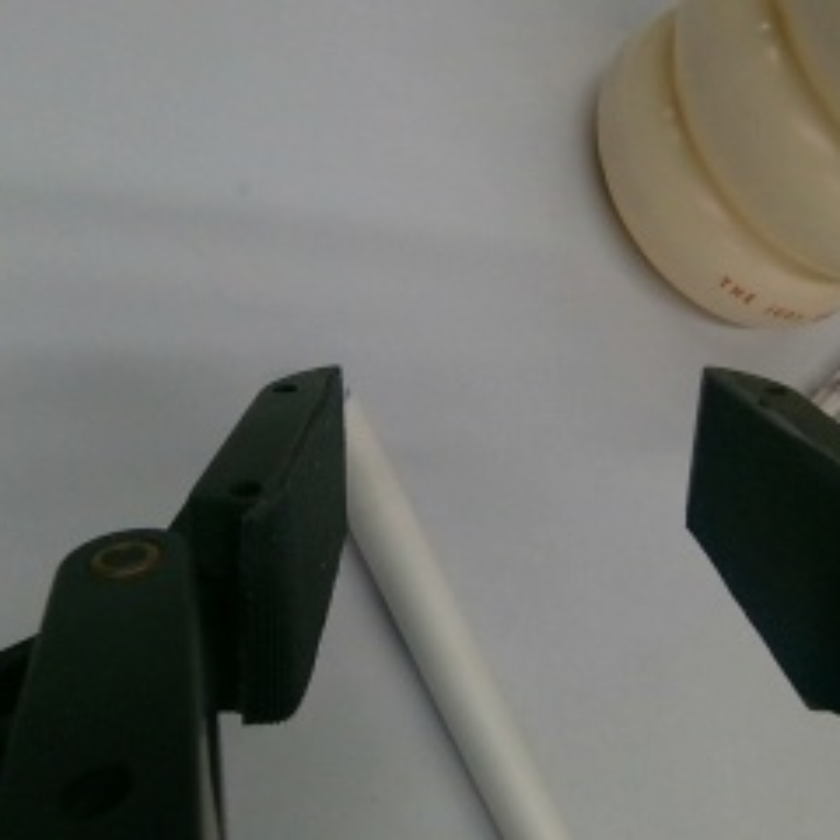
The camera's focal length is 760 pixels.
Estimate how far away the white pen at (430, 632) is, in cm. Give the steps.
Actual size ~ 1.3 cm
Edge pixels: (408, 643), (465, 616)
Apparent size = sqrt((465 - 408)**2 + (643 - 616)**2) = 63 px
Depth = focal length * actual size / apparent size = 760 * 1.3 / 63 = 15.7 cm
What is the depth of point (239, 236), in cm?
16.0
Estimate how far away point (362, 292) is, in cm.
17.1
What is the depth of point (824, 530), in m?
0.083
